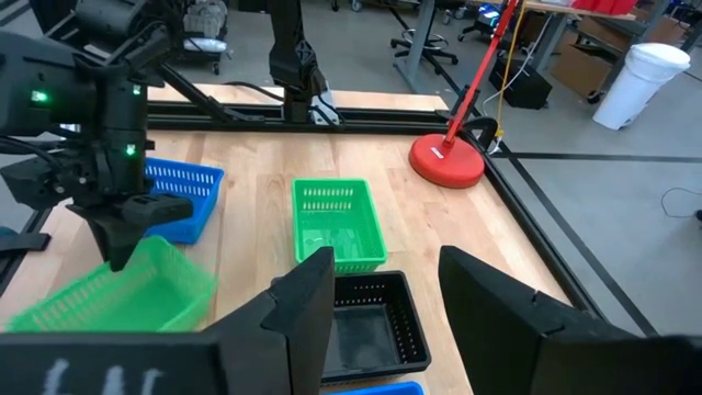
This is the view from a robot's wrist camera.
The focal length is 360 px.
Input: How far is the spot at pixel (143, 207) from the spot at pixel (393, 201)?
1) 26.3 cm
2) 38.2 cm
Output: 2
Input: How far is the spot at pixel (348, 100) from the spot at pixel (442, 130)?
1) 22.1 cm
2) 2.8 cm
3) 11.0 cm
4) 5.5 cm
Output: 1
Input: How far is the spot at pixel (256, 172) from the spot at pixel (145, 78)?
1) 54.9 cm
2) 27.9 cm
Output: 2
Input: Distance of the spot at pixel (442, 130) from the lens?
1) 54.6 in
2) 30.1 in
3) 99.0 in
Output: 2
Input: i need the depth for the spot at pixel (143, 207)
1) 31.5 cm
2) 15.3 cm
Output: 1
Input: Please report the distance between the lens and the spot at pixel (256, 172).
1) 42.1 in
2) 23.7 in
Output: 2
